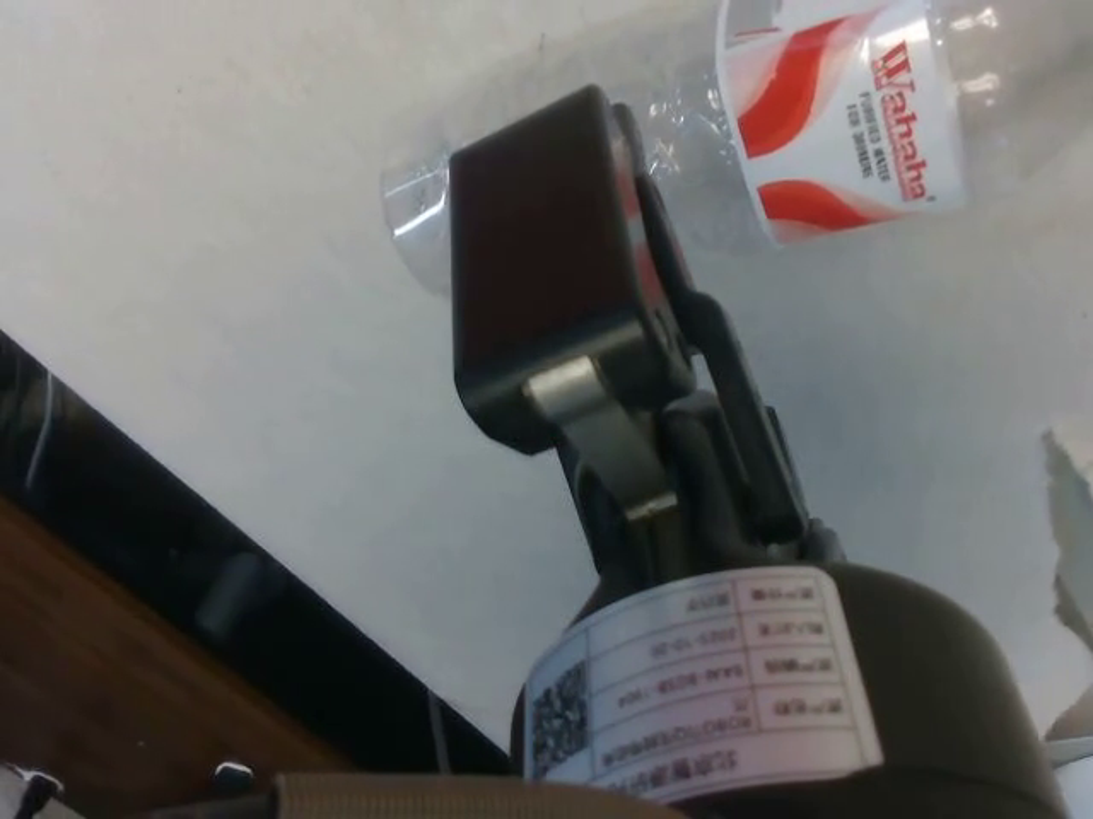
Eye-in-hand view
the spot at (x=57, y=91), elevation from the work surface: 0 millimeters
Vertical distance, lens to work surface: 297 millimeters
